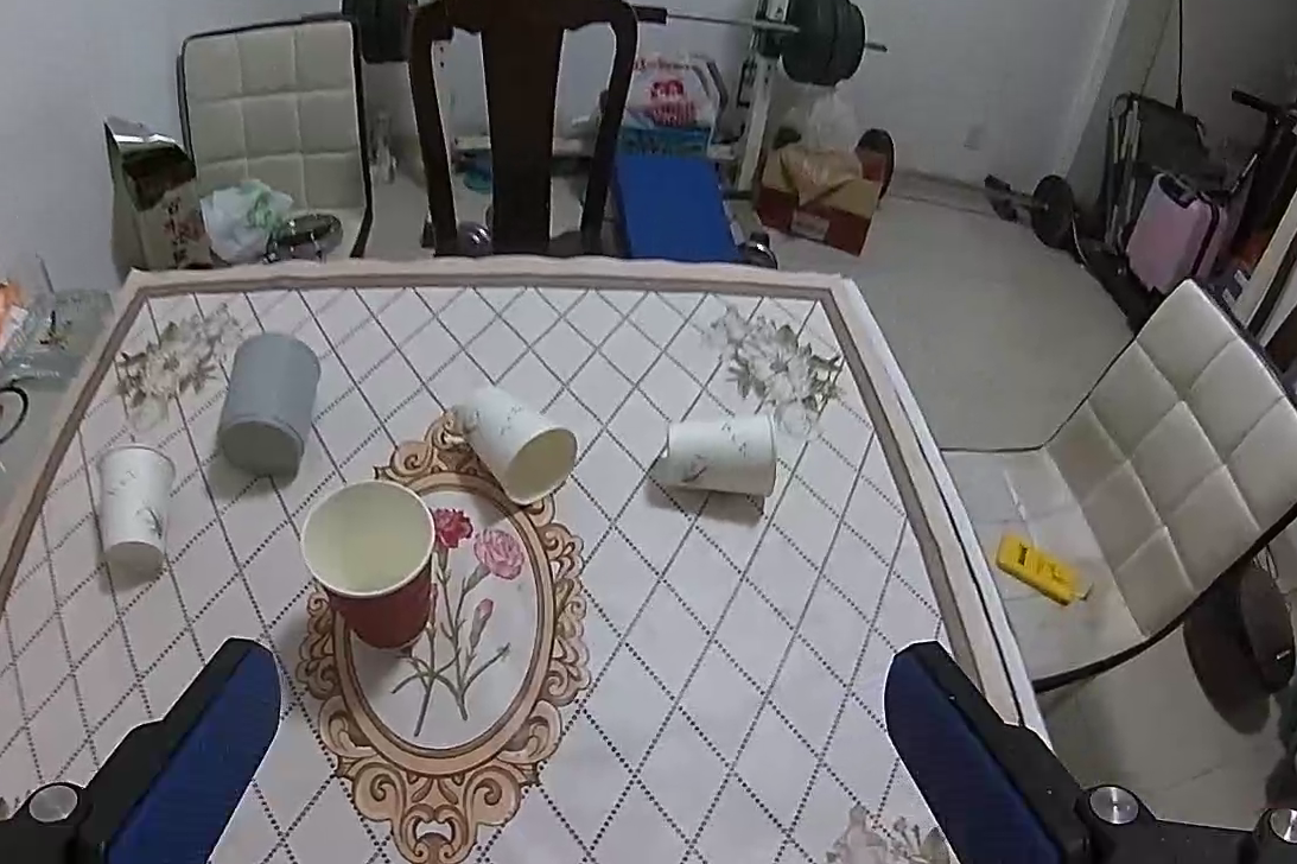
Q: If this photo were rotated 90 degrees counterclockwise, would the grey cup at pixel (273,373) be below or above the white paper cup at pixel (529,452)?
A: Below
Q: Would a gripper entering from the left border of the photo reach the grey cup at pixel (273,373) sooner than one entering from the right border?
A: Yes
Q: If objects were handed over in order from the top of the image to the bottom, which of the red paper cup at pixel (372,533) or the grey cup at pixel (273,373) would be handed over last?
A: The red paper cup
